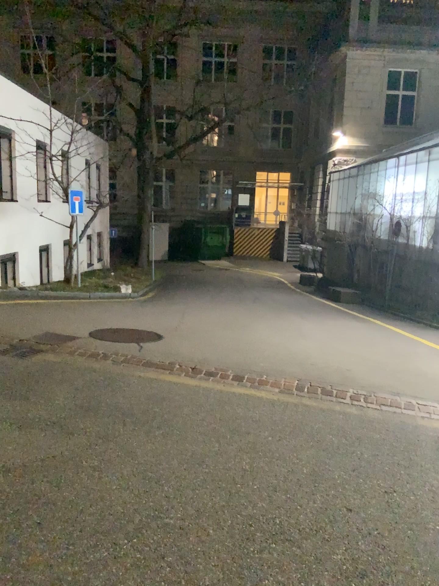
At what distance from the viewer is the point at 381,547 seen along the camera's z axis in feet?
8.41

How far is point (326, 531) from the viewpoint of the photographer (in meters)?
2.65

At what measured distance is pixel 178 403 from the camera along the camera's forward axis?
431 centimetres

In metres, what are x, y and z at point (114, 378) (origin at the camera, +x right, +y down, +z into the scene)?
(-1.02, 0.89, 4.77)

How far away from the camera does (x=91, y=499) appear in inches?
109

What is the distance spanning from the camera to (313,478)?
10.4 feet

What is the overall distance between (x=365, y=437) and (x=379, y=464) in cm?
43

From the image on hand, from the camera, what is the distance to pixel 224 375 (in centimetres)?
499

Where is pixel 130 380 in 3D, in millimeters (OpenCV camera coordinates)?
(-862, 912, 4754)

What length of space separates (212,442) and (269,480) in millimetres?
625

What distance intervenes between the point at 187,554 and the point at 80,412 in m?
1.82

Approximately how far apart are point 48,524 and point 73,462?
2.04 feet

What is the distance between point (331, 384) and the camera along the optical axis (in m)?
4.89

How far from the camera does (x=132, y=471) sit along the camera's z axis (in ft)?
10.2

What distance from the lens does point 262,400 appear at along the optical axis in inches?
177

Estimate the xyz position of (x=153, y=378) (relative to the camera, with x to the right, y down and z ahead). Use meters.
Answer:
(-0.65, 0.91, 4.87)
